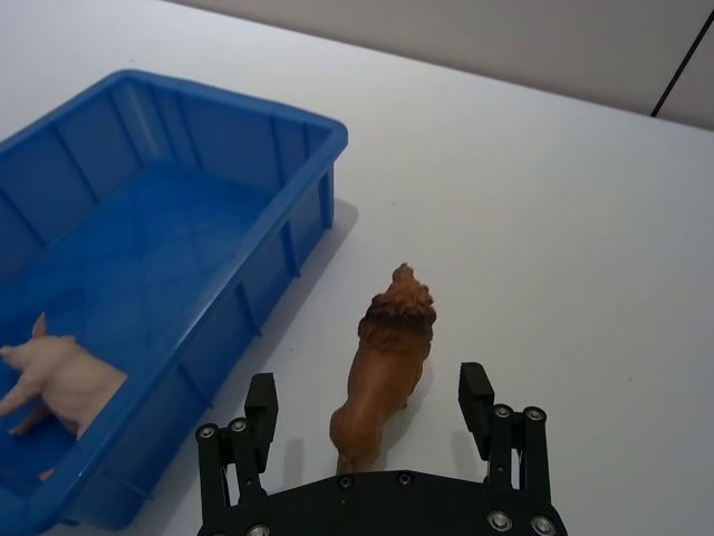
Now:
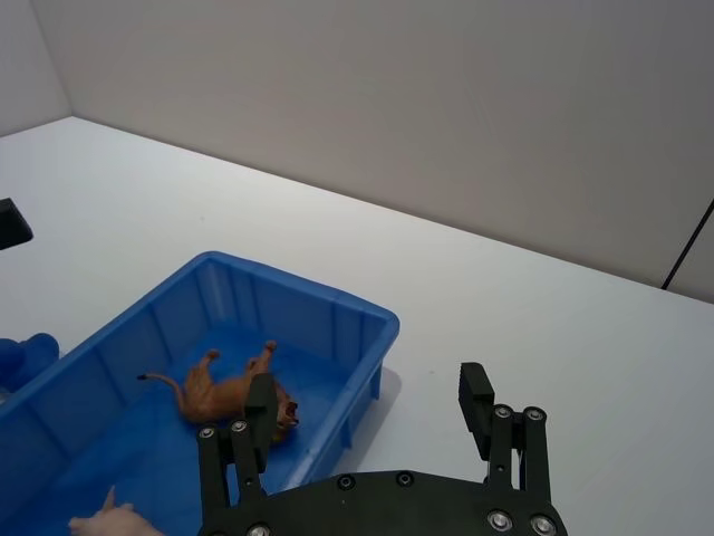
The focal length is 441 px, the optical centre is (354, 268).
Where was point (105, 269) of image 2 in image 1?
[19, 116]
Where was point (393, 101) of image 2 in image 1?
out of view
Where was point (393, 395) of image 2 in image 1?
[348, 226]
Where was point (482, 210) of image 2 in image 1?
[453, 37]
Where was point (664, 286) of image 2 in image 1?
[653, 113]
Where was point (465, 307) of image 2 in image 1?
[431, 139]
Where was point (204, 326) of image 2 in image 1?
[134, 165]
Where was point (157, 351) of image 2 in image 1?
[76, 186]
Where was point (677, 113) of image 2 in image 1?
out of view
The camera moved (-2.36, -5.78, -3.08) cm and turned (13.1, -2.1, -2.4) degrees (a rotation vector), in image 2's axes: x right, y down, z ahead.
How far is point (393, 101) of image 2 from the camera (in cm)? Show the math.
Same point in image 1: out of view, so can't triangulate
Depth by eye ≈ 50.1 cm
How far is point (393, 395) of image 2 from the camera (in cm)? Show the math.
Same point in image 1: (348, 226)
Lens distortion: small
Corrected for the turn = (348, 226) rotated by (-13.1, 2.1, 2.4) degrees = (364, 327)
Disparity in y = 327 - 395 = -68 px
Pixels from centre = 327 - 268 = 59 px
Depth = (focal length × move down - pixels from centre × move ahead) / disparity = (441 × (-5.78) - 59 × (-3.08)) / (-68) = (-2548.98 - (-181.72)) / (-68) = -2367.26 / (-68) = 34.8 cm
